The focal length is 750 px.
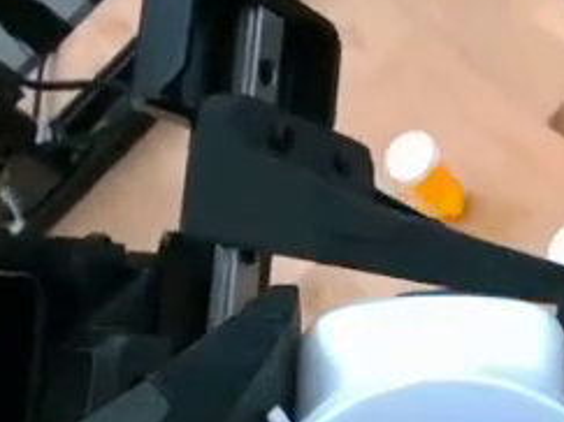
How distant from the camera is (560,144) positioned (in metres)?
0.398

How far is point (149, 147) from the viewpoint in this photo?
0.582m

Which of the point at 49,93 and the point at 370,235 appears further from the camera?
the point at 49,93

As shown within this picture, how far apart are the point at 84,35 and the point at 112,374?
22.99 inches

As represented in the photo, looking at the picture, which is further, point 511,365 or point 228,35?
point 228,35

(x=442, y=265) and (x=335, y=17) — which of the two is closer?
(x=442, y=265)

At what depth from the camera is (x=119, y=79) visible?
604 mm

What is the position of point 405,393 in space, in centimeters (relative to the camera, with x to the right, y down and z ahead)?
(1.2, 1.7, 7.0)

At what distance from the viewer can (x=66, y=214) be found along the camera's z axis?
60.0cm

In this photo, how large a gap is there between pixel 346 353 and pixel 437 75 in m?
0.400

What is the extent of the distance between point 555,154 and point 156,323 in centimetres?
29.8

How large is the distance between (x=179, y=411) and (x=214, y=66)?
101 millimetres

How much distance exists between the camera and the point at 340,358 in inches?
3.47

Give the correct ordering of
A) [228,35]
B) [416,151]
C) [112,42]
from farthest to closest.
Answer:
1. [112,42]
2. [416,151]
3. [228,35]

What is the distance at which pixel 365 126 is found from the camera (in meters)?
0.478

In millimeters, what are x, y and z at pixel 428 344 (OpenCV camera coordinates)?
(17, 15, 86)

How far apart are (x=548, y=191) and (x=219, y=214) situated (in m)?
0.294

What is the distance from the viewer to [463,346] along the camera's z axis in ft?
0.278

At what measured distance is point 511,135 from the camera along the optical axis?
417mm

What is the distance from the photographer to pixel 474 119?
0.435 meters

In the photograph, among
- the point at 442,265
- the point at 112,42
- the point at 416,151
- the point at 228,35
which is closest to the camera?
the point at 442,265

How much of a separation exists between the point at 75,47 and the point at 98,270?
562mm

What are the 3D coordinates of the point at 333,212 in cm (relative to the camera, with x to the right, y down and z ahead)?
(1.0, 0.0, 13.9)
